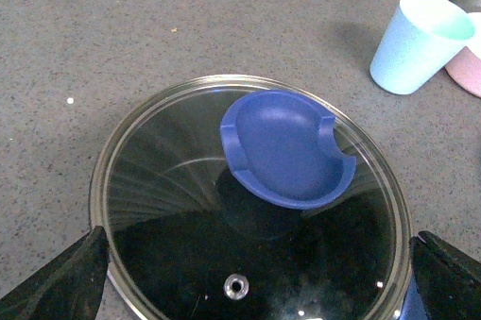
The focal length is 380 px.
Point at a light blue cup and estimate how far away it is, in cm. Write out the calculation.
Pixel: (437, 37)
Endpoints: (386, 31), (448, 60)
Apparent size = sqrt((448 - 386)^2 + (60 - 31)^2) = 68 px
True size: about 6.4 cm
Depth = focal length * true size / apparent size = 380 * 6.4 / 68 = 35.8 cm
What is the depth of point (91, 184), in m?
0.19
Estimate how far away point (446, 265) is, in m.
0.09
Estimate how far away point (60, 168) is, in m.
0.28
